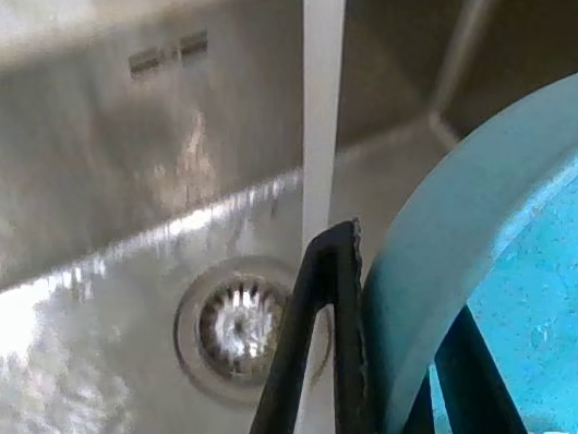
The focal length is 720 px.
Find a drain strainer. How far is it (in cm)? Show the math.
Pixel: (239, 292)
Edges: (208, 392), (246, 257)
Size in the image = √((246 - 208)² + (392 - 257)²) = 140 px
True size ≈ 11.1 cm
Distance = focal length × true size / size in the image = 720 × 11.1 / 140 = 57.1 cm
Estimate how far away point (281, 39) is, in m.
0.448
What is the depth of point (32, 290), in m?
0.527
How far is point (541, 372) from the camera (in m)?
0.158
